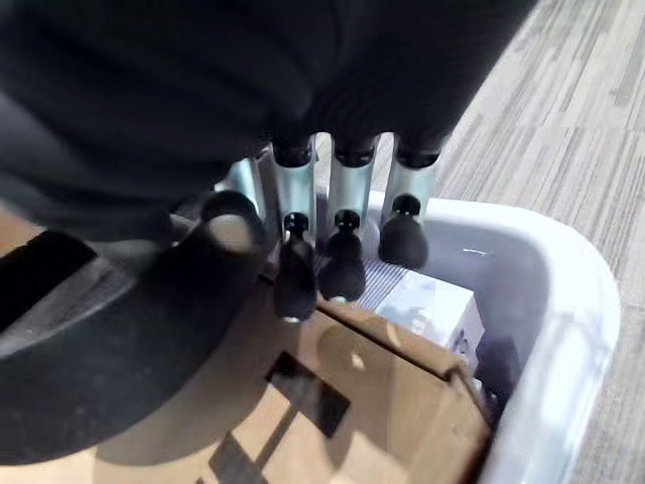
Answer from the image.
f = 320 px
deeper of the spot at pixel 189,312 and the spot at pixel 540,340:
spot at pixel 540,340
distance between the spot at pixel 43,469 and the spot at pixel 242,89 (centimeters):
23.2
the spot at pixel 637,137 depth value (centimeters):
65.2
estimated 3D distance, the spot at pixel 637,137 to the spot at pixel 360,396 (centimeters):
90.6
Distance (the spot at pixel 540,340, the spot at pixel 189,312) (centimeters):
18.6
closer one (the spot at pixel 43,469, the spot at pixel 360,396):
spot at pixel 360,396
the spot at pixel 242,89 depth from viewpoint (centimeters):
5.7
